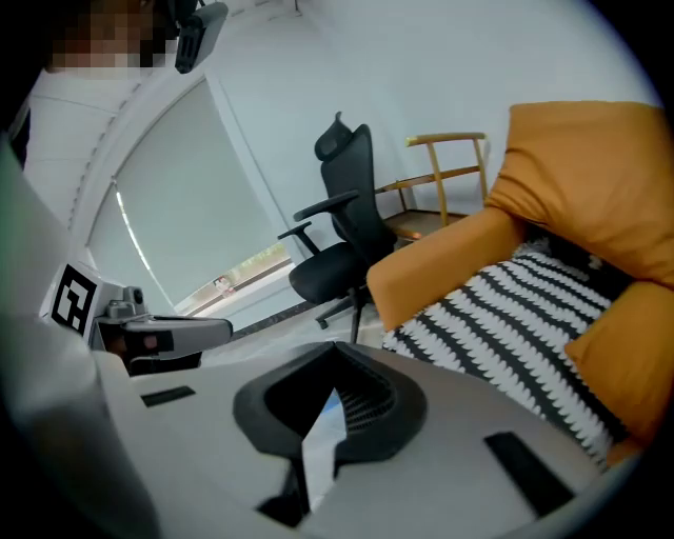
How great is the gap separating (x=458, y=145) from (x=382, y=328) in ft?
3.262

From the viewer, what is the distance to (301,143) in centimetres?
92.0

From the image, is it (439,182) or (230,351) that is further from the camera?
(230,351)

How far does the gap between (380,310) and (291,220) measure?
3.099 feet

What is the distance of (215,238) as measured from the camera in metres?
1.232

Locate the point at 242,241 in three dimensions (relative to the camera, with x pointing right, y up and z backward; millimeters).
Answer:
(-810, 218, -1271)

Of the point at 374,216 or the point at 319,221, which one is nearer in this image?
the point at 374,216

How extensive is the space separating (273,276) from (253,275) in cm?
31.9

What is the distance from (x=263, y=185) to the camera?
1003 mm

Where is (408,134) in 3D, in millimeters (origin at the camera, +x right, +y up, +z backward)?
(429, 787, -740)

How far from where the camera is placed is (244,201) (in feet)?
3.801

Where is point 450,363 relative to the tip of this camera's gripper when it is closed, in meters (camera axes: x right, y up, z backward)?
(0.222, -0.130, -0.129)

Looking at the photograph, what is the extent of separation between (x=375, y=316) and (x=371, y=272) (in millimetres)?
656

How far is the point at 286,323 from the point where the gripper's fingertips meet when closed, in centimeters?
136.1

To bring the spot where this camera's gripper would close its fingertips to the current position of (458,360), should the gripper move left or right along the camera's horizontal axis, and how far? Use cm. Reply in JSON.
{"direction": "right", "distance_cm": 23.6}

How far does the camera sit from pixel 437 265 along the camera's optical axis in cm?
34.3

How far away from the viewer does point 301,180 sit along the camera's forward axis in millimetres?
1014

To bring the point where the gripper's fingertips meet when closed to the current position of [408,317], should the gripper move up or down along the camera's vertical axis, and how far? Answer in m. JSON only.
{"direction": "down", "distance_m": 0.077}

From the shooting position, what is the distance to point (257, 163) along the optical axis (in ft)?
3.097

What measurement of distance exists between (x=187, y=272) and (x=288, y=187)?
4.495 ft

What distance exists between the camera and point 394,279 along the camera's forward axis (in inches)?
13.90

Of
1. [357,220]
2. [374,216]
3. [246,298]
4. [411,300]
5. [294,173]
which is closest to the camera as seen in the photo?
[411,300]

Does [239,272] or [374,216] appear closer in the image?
[374,216]

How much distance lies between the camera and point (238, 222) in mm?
1211

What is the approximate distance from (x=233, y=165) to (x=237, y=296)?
3.758ft

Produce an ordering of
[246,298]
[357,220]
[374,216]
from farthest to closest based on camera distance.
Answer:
[246,298], [357,220], [374,216]

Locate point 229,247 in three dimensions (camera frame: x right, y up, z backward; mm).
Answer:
(-957, 168, -1276)
